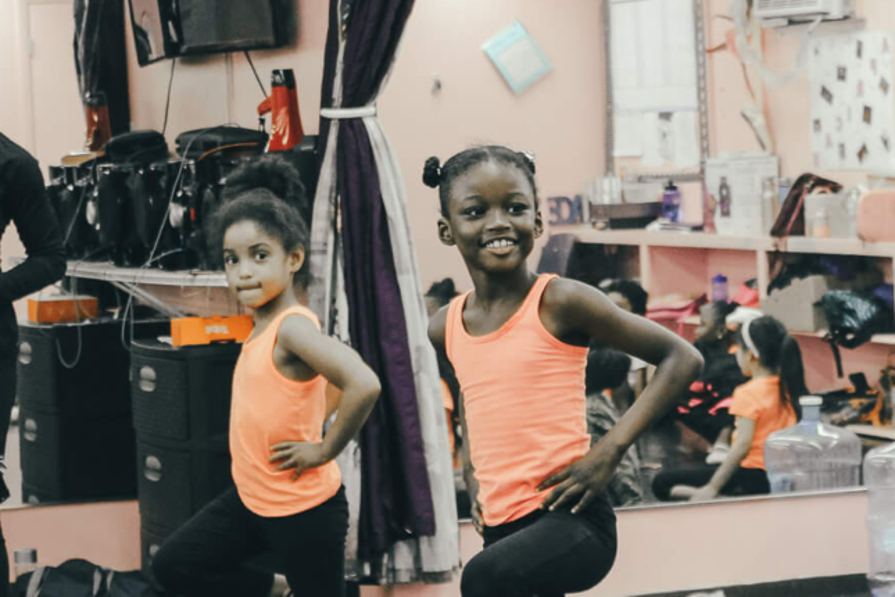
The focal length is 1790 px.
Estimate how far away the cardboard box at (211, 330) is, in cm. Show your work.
Edge pixels: (170, 332), (252, 329)
Actual span ≈ 20.1 cm
Span in pixels = sqrt((252 - 170)^2 + (332 - 329)^2) = 82 px
Distance = focal length * actual span / span in pixels = 1790 * 20.1 / 82 = 438.8 cm
